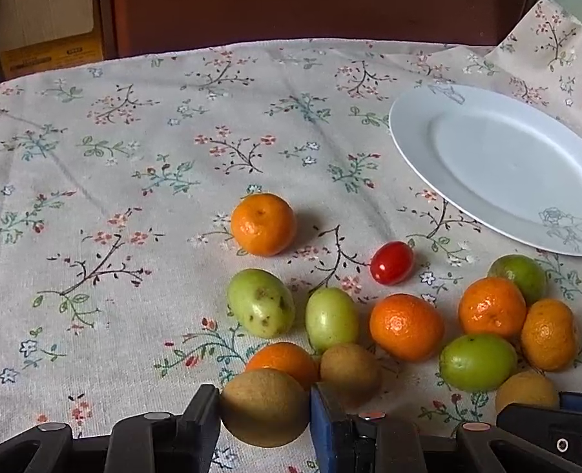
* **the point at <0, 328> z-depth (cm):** 19.8
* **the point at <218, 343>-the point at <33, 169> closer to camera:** point at <218, 343>
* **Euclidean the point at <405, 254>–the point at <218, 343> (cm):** 10.6
